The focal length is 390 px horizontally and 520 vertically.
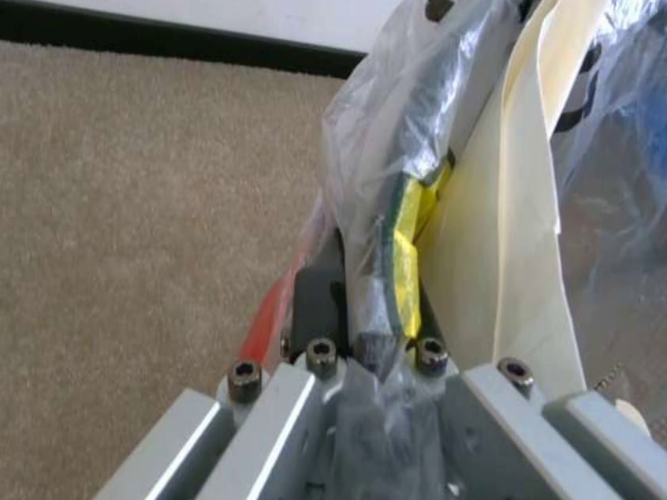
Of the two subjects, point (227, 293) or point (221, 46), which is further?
point (221, 46)

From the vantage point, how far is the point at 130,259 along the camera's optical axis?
493mm

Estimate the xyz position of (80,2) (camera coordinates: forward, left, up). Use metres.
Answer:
(0.556, 0.376, 0.276)

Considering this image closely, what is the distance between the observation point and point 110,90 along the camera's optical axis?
610mm

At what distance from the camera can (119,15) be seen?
584mm

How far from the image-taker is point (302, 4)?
2.142ft

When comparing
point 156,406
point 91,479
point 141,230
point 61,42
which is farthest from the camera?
point 61,42

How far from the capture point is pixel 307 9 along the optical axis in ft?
2.172

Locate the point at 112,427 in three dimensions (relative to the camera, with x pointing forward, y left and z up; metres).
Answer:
(0.400, 0.239, -0.144)

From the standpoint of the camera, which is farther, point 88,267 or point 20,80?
point 20,80

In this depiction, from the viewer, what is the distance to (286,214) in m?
0.620

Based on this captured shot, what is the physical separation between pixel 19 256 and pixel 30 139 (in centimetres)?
14.9

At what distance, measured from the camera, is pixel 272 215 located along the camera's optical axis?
1.998 ft

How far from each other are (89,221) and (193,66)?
305 millimetres

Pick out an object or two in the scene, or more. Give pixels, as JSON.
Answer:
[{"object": "red bin wall", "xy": [270, 315]}, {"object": "white paper", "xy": [506, 214]}]

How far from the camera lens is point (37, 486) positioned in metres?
0.355

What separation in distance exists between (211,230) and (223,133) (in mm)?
159

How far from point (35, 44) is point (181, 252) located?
352 mm
